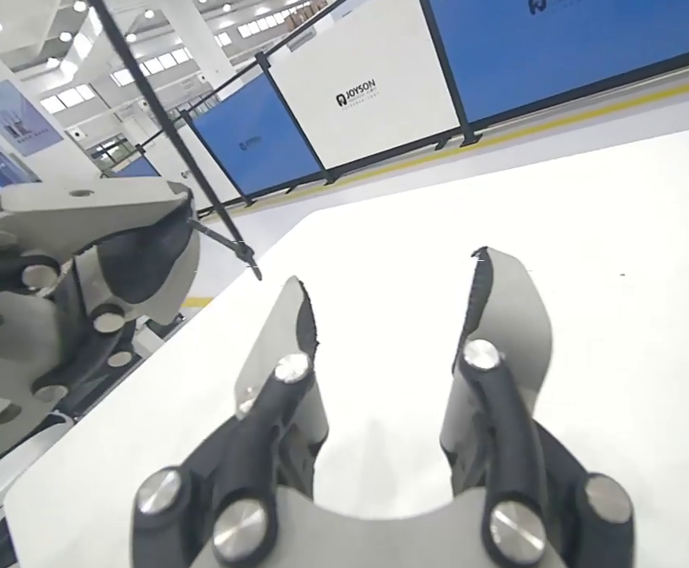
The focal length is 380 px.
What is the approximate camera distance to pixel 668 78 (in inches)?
62.81

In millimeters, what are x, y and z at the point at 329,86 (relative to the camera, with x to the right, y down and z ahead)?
(-64, -1450, 2657)

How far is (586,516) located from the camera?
0.059 m

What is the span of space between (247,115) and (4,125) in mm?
3067

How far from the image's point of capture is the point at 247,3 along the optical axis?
19.777ft

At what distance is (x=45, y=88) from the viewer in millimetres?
5659

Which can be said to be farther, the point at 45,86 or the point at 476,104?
the point at 45,86

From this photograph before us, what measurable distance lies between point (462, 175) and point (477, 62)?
690mm

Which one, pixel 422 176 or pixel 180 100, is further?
pixel 180 100

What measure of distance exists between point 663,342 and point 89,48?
7.566 metres

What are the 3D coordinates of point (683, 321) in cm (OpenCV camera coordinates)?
(20.6, 2.3, 18.8)

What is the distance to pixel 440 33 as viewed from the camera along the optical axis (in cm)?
204.2

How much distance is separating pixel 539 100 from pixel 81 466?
2.504 meters

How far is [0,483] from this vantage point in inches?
47.93

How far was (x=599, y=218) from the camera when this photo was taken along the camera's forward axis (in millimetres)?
287

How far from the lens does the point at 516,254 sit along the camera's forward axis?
1.020 ft

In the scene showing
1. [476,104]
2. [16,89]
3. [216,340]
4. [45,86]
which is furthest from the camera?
[45,86]

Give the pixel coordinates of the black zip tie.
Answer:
(149,96)
